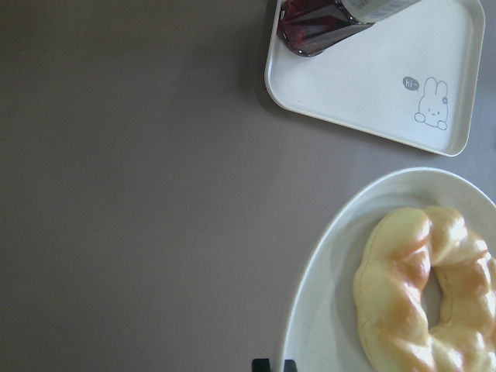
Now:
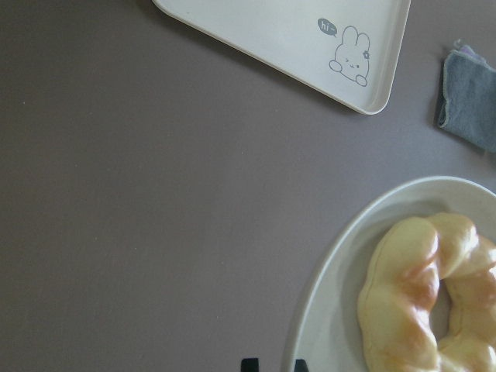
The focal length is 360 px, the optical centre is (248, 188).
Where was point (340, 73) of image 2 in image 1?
[424, 122]
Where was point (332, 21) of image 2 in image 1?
[414, 77]
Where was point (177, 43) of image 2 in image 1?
[292, 130]
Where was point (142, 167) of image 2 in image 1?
[275, 240]
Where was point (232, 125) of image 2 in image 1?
[339, 189]
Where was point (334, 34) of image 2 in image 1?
[417, 88]
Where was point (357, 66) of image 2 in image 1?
[438, 112]
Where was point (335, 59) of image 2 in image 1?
[419, 111]
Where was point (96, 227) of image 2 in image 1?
[247, 295]
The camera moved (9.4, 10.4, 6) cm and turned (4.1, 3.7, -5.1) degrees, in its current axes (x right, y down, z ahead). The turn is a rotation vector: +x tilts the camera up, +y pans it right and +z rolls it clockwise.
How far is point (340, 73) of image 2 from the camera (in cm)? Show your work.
Same point in image 1: (424, 122)
Lens distortion: small
With the camera's turn undone = (424, 122) rotated by (-4.1, -3.7, 5.1) degrees = (398, 164)
Shift in y = 164 - 73 = 91 px
Pixels from centre = 164 - 188 = -24 px
Depth = (focal length × move down - pixels from centre × move ahead) / shift = (360 × 10.4 - (-24) × 6) / 91 = (3744 - (-144)) / 91 = 3888 / 91 = 42.7 cm
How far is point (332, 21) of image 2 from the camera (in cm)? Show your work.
Same point in image 1: (414, 77)
Lens distortion: small
With the camera's turn undone = (414, 77) rotated by (-4.1, -3.7, 5.1) degrees = (392, 121)
Shift in y = 121 - 21 = 100 px
Pixels from centre = 121 - 188 = -67 px
Depth = (focal length × move down - pixels from centre × move ahead) / shift = (360 × 10.4 - (-67) × 6) / 100 = (3744 - (-402)) / 100 = 4146 / 100 = 41.5 cm
